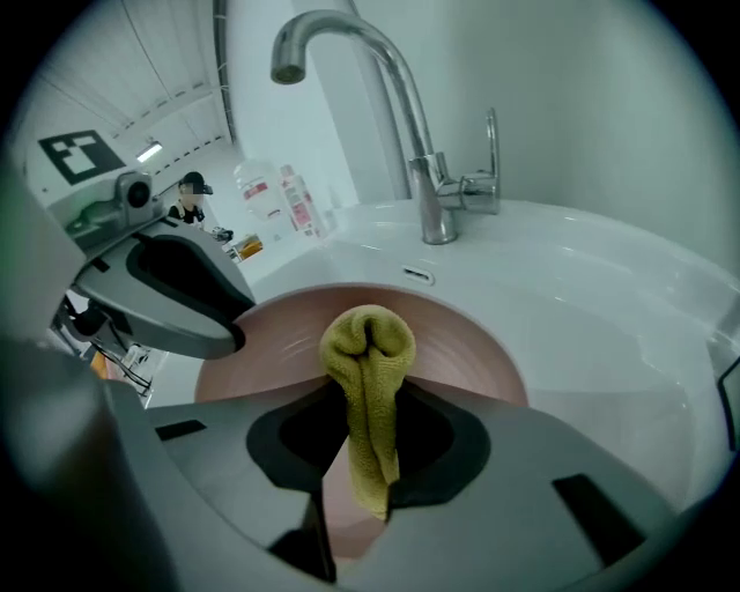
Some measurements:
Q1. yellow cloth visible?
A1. yes

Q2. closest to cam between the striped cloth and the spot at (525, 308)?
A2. I'd need a view that shows the striped cloth, and this one doesn't.

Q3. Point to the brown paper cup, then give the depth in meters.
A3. I don't see the brown paper cup anywhere in the frame.

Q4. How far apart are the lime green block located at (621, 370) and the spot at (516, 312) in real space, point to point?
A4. I can't spot any lime green block.

